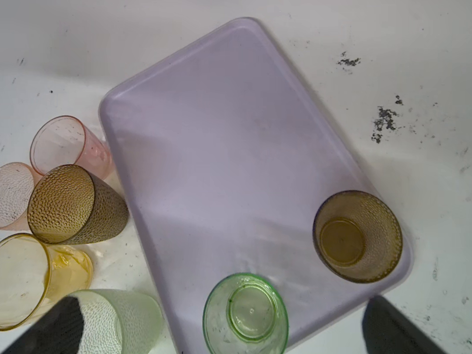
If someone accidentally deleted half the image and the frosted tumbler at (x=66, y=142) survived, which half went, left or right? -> Right.
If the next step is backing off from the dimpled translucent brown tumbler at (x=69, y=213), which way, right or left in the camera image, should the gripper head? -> Right.
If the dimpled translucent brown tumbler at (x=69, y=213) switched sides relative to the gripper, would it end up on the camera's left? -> No.
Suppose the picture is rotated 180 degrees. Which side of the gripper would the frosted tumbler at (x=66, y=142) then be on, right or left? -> Right.
